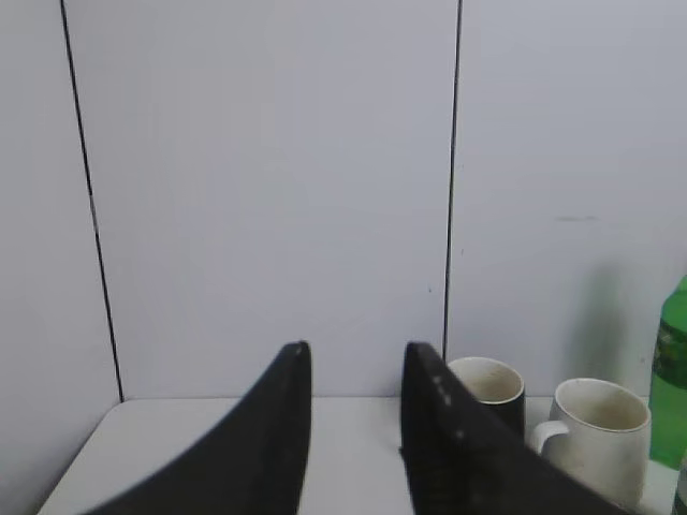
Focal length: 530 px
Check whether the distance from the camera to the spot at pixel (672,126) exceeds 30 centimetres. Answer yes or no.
yes

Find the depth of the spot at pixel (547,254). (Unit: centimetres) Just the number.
61.3

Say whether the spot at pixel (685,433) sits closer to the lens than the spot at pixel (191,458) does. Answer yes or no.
no

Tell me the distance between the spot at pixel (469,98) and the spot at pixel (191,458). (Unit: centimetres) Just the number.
54.1

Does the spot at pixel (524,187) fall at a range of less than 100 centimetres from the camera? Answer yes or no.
yes

